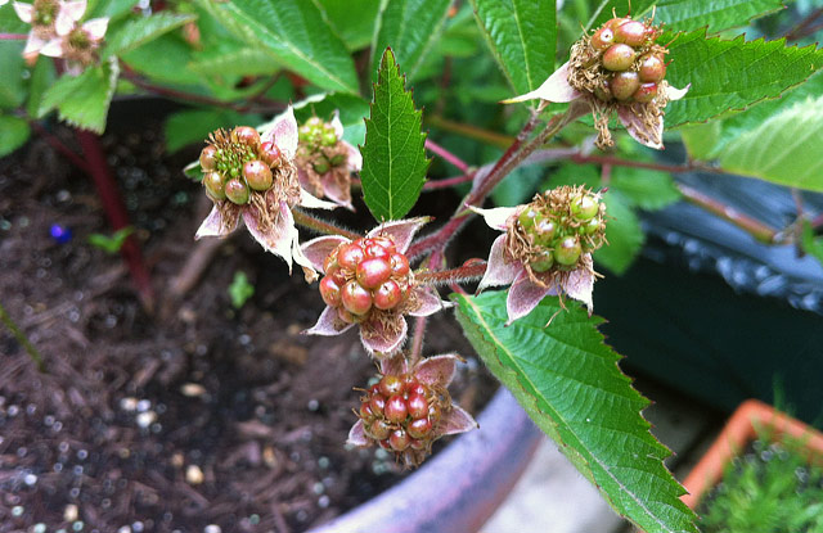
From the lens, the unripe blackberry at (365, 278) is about fourteen centimetres away.
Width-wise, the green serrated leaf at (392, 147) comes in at one centimetre.
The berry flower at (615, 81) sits fourteen centimetres from the camera.
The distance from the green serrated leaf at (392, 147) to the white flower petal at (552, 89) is three centimetres.
